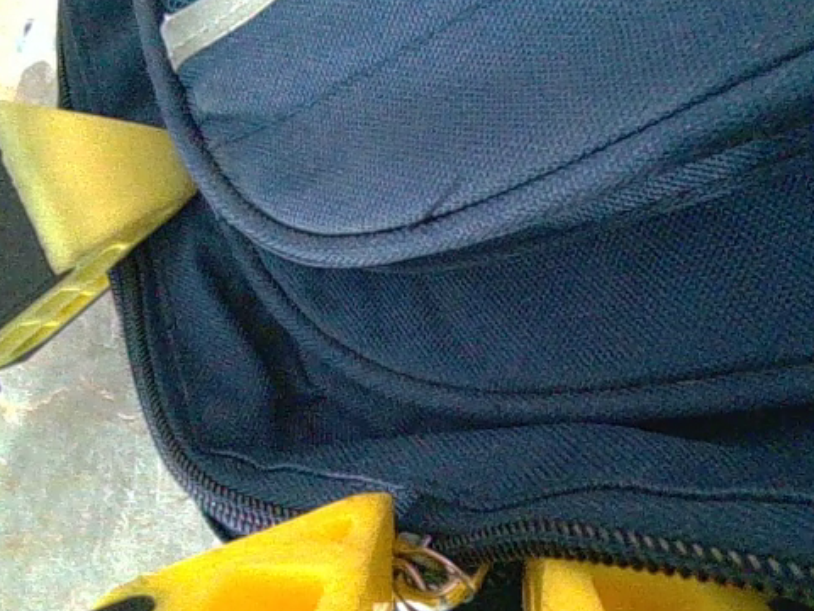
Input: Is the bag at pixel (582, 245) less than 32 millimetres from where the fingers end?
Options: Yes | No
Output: No
